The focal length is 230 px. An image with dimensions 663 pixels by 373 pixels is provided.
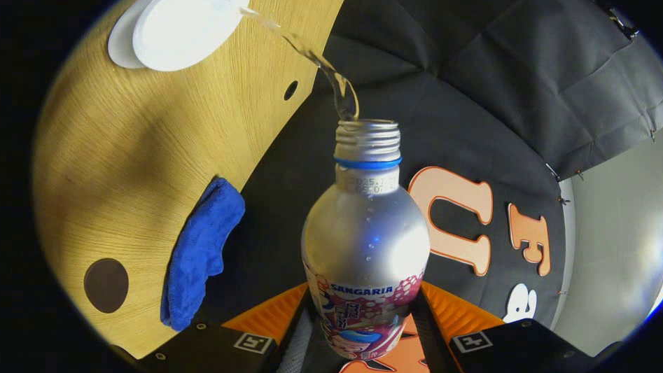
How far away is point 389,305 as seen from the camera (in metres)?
0.085

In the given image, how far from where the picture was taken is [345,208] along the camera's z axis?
8.3 centimetres

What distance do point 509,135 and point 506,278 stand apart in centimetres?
58.3

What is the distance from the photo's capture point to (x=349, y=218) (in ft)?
0.264

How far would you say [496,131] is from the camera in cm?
60.8

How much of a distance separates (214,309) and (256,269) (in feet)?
0.504

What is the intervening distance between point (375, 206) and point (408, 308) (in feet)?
0.235

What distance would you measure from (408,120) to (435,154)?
4.96 inches

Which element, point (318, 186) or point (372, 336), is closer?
point (372, 336)

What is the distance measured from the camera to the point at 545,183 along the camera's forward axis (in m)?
0.651

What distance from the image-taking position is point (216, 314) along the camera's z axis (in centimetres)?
35.2

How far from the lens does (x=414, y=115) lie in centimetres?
56.3

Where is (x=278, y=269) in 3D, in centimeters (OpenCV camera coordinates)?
(-10.9, 18.4, 40.7)

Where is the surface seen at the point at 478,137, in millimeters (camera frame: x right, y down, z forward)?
(462, -179, 586)

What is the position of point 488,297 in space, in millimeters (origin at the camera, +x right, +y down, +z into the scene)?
(401, 342, 416)

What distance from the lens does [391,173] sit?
0.265 ft

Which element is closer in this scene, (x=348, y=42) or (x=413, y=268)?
(x=413, y=268)

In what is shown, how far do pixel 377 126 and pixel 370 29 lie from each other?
0.616 m

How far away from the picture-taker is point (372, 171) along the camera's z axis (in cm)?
7.9

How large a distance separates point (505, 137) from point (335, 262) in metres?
0.858

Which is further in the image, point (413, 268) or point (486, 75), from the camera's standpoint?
point (486, 75)
